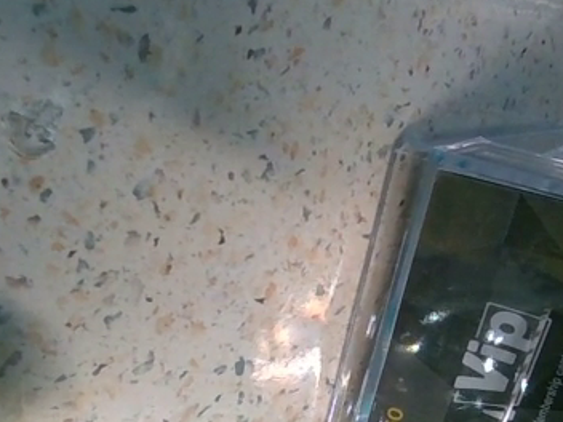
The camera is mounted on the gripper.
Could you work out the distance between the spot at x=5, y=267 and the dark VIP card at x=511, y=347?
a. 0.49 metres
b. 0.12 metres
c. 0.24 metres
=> b.
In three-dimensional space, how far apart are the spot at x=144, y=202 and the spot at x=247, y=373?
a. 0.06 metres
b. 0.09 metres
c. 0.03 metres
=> a.
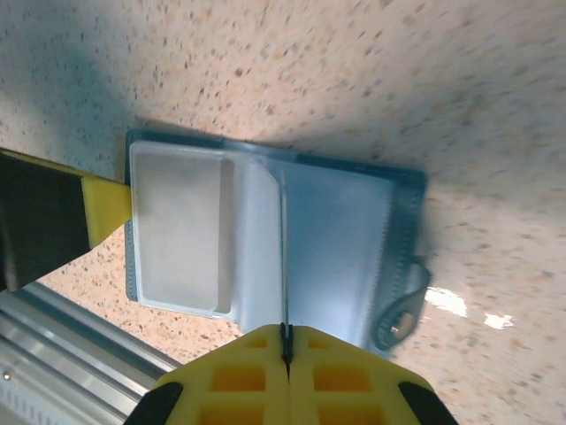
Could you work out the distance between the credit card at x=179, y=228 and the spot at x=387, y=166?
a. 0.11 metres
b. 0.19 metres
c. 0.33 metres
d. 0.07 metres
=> a.
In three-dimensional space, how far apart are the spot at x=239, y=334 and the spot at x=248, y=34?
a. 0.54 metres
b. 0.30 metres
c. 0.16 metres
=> c.
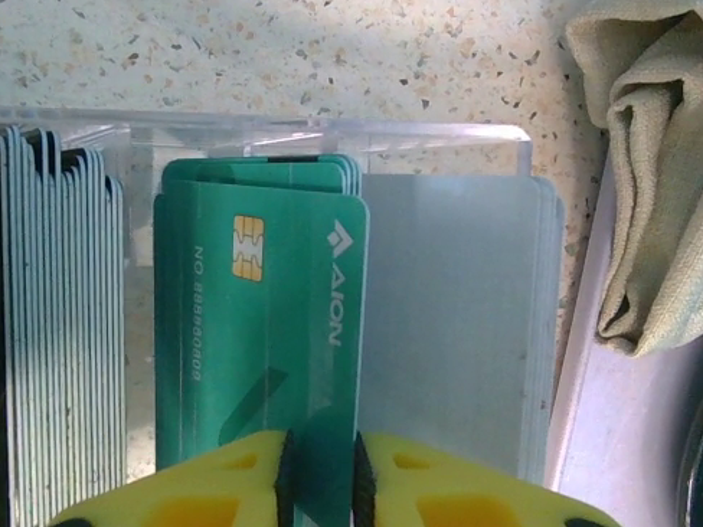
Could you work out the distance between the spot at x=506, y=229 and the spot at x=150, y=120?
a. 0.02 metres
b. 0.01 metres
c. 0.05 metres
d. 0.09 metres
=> d.
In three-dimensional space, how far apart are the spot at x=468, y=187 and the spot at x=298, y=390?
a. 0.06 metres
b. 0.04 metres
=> b.
